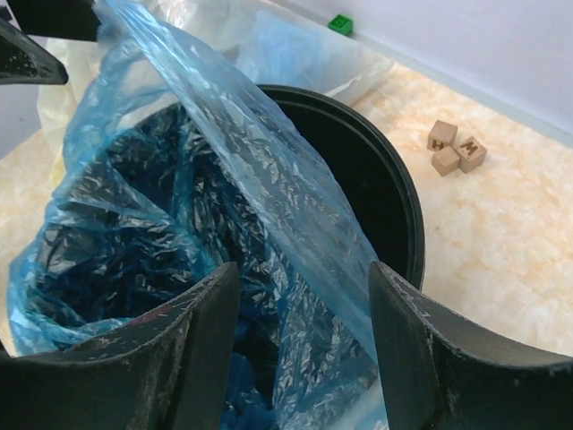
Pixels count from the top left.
Q1. Because of the wooden block at (443, 132), which side of the frame is the safe lane, left or right?
A1. left

Q2. Is a left pan the correct fix for the blue trash bag at (198, 188) being off-centre?
A2. yes

Q3. To group a napkin with the wooden block at (443, 132), which side of the photo, right or left, should it be placed on?
A3. right

